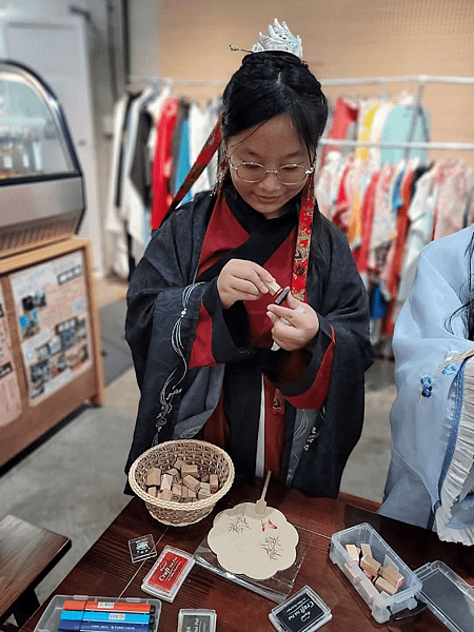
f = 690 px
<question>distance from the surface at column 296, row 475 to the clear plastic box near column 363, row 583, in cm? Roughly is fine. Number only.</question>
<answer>24</answer>
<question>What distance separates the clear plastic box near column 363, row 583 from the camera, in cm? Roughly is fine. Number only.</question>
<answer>89</answer>
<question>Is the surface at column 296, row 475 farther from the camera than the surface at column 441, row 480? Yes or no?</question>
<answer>yes</answer>
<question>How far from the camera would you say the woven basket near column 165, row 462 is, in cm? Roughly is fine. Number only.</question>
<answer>105</answer>
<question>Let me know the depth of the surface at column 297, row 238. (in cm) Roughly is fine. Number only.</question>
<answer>102</answer>
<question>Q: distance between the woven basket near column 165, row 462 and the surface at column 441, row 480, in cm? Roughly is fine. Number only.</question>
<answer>40</answer>
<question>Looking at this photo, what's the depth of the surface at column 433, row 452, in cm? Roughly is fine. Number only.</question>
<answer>90</answer>
